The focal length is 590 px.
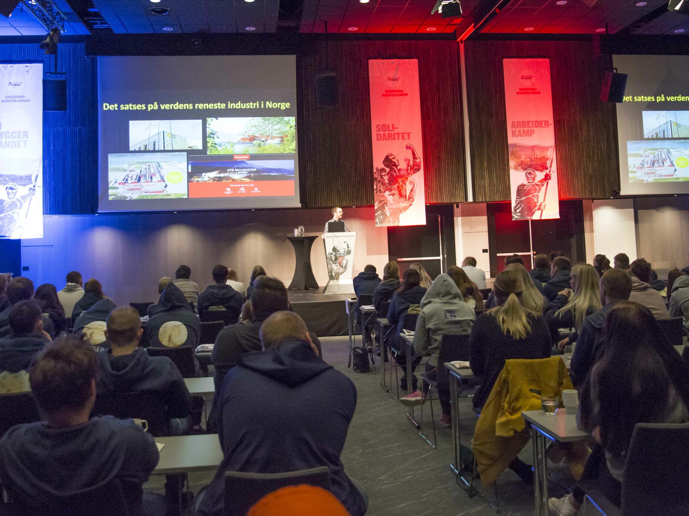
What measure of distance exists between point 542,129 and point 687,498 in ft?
35.0

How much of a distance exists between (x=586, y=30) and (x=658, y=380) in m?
11.8

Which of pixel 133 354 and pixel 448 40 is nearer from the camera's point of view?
pixel 133 354

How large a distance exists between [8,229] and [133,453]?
10447 mm

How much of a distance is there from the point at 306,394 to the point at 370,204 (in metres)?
9.80

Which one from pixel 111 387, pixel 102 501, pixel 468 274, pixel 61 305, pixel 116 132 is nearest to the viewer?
pixel 102 501

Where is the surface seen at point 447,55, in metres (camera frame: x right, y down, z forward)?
(2.11, -4.14, 11.92)

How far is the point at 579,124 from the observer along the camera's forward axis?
11976 mm

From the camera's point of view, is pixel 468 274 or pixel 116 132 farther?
pixel 116 132

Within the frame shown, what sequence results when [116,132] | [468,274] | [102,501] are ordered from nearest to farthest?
1. [102,501]
2. [468,274]
3. [116,132]

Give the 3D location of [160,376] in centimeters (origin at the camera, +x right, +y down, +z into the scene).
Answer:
(-83, 54, 266)

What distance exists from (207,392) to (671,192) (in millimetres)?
11431

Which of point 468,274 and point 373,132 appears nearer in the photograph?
point 468,274

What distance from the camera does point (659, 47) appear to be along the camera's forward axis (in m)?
12.3

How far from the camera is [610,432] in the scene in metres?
2.13

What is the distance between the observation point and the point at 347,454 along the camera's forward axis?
13.7 ft

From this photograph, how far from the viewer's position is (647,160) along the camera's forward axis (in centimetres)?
1179

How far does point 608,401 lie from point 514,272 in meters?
1.89

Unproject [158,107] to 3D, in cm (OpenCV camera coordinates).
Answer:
(-346, -282, 1101)

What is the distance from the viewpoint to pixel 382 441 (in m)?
4.43

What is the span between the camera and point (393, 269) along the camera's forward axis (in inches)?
255

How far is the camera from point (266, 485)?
1708 mm

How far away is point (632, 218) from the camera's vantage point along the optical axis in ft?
40.4
